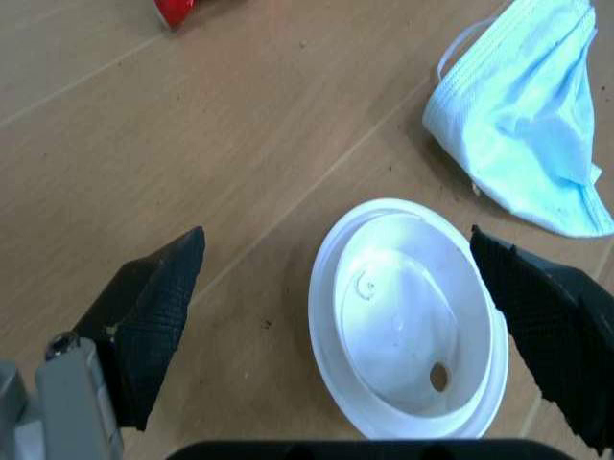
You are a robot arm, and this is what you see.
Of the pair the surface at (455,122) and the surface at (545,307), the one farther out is the surface at (455,122).
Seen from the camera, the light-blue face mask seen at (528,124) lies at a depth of 198 mm.
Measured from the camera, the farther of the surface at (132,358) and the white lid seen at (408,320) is the white lid seen at (408,320).
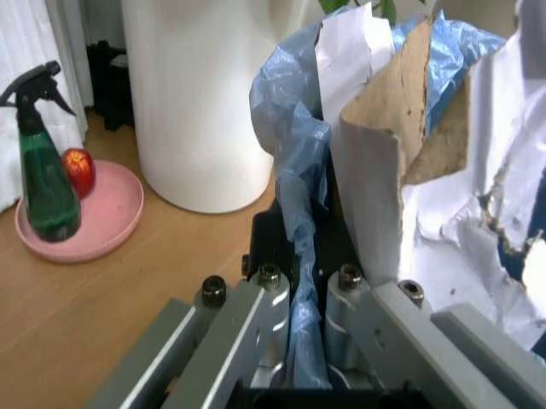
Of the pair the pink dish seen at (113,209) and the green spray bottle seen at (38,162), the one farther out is the pink dish.
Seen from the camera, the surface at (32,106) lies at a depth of 405 mm.
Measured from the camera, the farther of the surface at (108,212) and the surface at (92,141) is the surface at (92,141).
